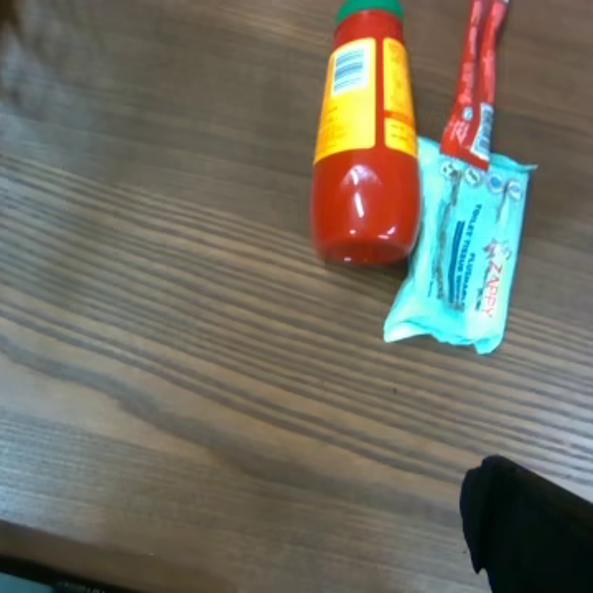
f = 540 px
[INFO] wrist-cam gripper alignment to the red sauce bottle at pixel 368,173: Right 7.9 cm and up 0.7 cm
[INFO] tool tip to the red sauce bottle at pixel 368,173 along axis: 21.2 cm
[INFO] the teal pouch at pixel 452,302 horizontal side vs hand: Right
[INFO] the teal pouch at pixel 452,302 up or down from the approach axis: Down
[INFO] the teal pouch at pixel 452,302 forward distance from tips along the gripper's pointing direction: 20.5 cm
